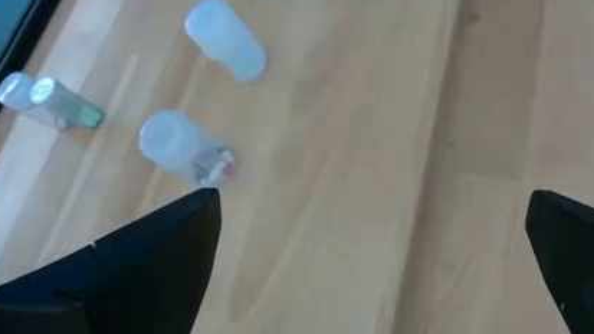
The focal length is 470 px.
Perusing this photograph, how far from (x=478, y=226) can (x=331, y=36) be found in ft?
0.552

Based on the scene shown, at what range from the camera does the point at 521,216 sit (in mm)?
290

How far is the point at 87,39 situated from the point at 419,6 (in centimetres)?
37.1

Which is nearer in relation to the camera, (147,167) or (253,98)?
(253,98)

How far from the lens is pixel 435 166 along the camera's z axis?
32.1cm

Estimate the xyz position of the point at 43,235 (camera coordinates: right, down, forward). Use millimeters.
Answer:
(-226, 61, 437)

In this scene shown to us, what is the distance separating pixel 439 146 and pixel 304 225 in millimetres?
113

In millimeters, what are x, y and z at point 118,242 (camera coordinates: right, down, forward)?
(-29, 12, 80)

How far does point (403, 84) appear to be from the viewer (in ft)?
0.993

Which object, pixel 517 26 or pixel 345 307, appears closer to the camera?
pixel 345 307

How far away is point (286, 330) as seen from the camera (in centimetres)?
27.8

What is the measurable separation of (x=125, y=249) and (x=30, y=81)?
421mm

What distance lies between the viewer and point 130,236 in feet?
0.272

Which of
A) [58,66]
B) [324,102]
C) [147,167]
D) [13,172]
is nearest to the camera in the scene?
[324,102]

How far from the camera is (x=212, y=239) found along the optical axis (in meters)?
0.106

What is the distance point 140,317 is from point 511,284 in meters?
0.260

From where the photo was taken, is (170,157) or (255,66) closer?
(170,157)

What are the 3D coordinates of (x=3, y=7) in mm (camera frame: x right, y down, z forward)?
(-1397, -761, 2264)

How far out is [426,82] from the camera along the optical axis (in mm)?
297

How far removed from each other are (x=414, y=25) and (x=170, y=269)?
27.8 centimetres

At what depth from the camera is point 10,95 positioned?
426 mm

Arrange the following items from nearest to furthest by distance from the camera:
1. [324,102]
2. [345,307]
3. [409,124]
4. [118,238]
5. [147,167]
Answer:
[118,238]
[345,307]
[409,124]
[324,102]
[147,167]

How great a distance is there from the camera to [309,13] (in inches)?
13.88
